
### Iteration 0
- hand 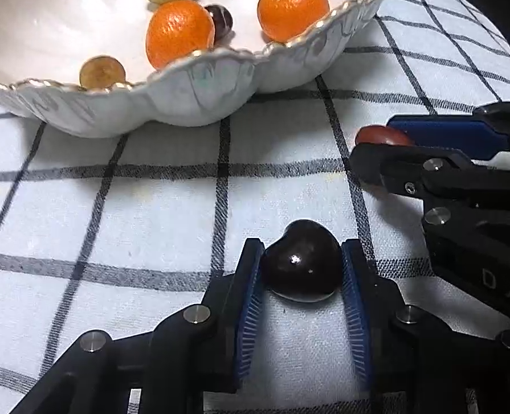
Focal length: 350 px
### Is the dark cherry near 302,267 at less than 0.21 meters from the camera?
yes

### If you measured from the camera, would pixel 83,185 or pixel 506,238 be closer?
pixel 506,238

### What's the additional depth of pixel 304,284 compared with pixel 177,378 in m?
0.045 meters


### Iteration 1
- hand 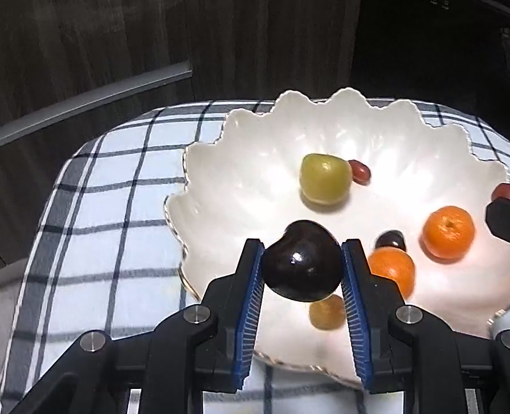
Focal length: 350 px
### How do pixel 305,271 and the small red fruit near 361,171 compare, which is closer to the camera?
pixel 305,271

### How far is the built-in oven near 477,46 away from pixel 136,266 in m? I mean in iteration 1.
0.616 meters

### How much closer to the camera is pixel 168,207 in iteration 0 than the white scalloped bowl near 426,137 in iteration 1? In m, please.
0.161 meters

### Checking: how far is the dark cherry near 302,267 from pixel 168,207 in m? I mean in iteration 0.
0.071 meters

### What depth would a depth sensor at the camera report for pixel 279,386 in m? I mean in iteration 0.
0.108 meters

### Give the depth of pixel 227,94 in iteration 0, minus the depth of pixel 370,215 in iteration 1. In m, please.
-0.184 meters

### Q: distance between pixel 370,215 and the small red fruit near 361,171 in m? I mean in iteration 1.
0.046 meters

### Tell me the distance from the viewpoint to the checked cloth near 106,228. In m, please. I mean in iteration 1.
0.310 meters

